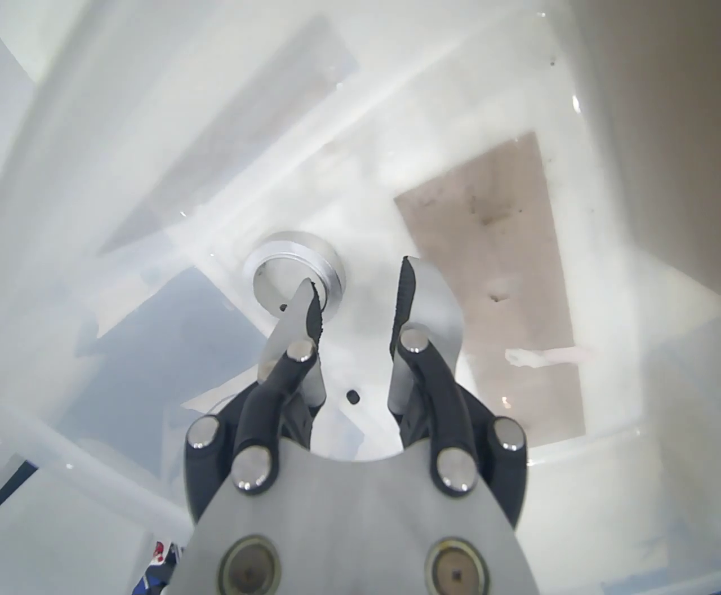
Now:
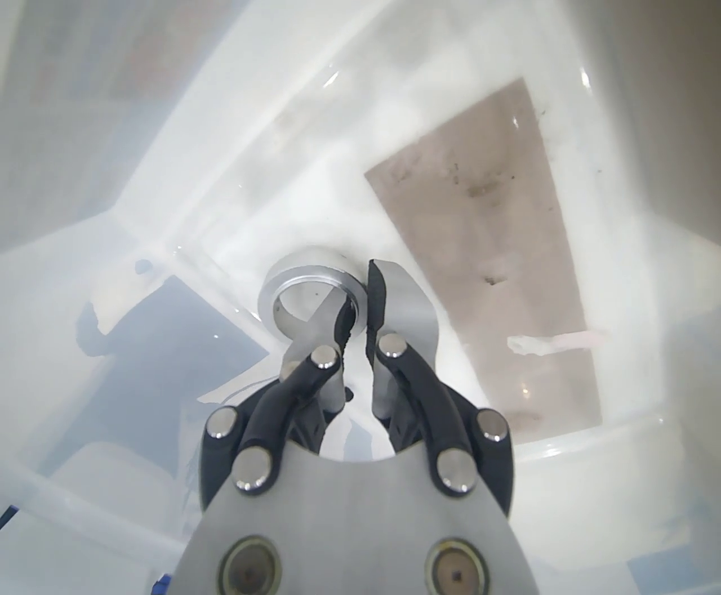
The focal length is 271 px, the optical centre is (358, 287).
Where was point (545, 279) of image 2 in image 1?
[541, 299]
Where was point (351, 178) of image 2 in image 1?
[383, 200]
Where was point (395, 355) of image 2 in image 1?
[417, 350]
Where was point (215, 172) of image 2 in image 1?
[262, 185]
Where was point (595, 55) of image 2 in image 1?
[595, 117]
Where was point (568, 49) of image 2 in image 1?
[573, 111]
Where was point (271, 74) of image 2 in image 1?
[325, 109]
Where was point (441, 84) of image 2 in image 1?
[467, 131]
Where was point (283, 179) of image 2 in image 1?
[322, 197]
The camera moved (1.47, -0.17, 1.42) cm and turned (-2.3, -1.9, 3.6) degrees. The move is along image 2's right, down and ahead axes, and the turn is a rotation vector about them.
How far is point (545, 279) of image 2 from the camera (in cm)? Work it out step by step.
Match in image 1: (541, 299)
Lens distortion: small
With the camera's turn undone = (541, 299) rotated by (2.3, 1.9, -3.6) degrees = (554, 276)
Disparity in x = 554 - 545 = 9 px, too small to triangulate
Depth ≈ 11.7 cm
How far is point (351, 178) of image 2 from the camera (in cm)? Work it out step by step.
Match in image 1: (383, 200)
Lens distortion: small
With the camera's turn undone = (383, 200) rotated by (2.3, 1.9, -3.6) degrees = (387, 186)
Disparity in x = 387 - 351 = 36 px
Pixels from centre = 387 - 358 = 29 px
Depth = (focal length · move right - pixels from centre · move ahead) / disparity = (271 · 1.47 - 29 · 1.42) / 36 = (398.37 - 41.18) / 36 = 357.19 / 36 = 9.9 cm
